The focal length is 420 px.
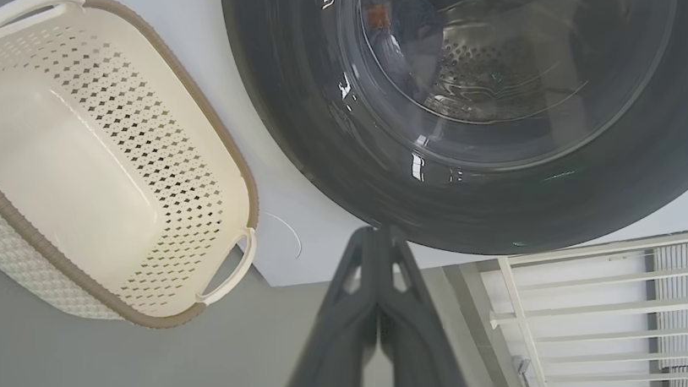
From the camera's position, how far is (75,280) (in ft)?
1.099

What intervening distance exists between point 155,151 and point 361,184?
261mm

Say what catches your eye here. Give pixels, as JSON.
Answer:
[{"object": "white railing", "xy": [609, 343]}]

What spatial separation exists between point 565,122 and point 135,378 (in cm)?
53.8

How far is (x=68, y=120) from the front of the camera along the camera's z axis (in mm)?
486

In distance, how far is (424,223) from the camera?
0.457m

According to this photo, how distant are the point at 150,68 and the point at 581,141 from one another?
453 mm

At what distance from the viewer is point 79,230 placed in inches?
18.74

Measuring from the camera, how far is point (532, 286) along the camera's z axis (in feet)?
5.556

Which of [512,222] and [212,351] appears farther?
[212,351]

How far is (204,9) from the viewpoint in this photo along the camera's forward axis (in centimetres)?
41.8

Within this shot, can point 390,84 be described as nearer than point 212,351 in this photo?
Yes

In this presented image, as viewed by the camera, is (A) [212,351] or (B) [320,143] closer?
(B) [320,143]

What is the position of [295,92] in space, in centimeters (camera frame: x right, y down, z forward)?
(-4.7, -9.9, 40.6)

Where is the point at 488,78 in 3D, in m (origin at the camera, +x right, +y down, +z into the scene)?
(0.150, -0.119, 0.408)

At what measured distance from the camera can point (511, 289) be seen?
1.720 m

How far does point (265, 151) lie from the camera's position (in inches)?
20.38

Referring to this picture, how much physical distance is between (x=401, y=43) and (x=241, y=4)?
15.7 centimetres
